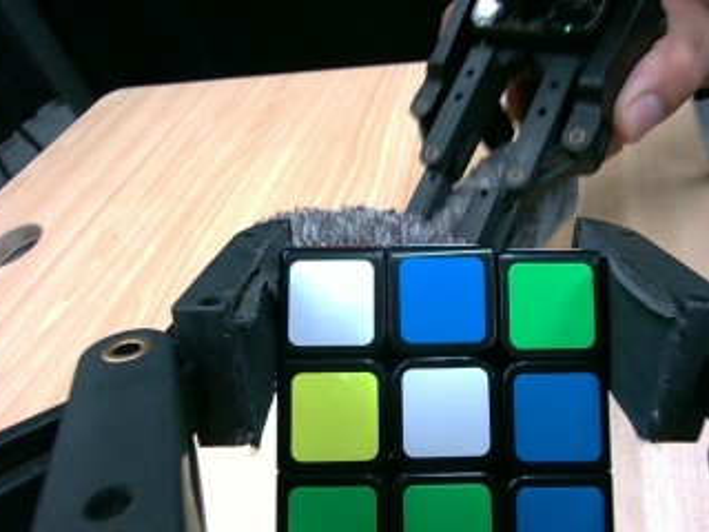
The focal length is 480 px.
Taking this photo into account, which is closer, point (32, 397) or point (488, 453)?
point (488, 453)

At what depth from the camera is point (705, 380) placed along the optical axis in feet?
0.22

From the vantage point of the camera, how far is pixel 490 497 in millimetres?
81

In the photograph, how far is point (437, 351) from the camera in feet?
0.28

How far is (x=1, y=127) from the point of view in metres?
1.79

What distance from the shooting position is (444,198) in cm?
17.3

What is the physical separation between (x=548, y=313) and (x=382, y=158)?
299mm

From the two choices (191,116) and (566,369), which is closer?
(566,369)

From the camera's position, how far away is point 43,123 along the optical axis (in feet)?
6.44

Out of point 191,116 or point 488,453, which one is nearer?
point 488,453

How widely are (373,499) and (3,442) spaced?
55 millimetres

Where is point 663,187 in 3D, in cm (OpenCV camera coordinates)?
(19.0, -4.8, 27.7)

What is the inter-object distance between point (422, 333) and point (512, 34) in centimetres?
13.2

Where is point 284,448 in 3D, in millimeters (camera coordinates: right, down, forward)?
(-12, 32, 86)

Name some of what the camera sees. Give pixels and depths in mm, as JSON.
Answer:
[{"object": "puzzle cube", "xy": [442, 389], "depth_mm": 83}]

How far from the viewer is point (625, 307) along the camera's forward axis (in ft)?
0.25

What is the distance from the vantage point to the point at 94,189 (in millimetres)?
446

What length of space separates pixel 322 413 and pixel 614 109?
0.14 m
